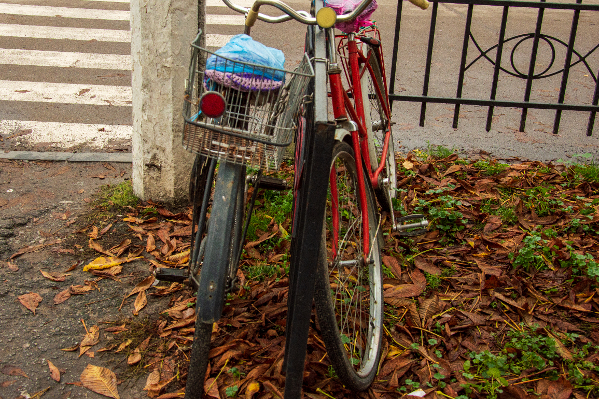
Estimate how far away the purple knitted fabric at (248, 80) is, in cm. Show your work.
Endpoints: (205, 76), (282, 84)
True size ~ 29.2 cm
Size in the image = sqrt((282 - 205)**2 + (84 - 76)**2) = 77 px
Focal length ~ 570 px
Depth = focal length * true size / size in the image = 570 * 29.2 / 77 = 216.2 cm
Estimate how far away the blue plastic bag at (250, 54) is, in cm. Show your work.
Endpoints: (206, 61), (284, 74)
True size ~ 30.1 cm
Size in the image = sqrt((284 - 206)**2 + (74 - 61)**2) = 79 px
Depth = focal length * true size / size in the image = 570 * 30.1 / 79 = 217.2 cm
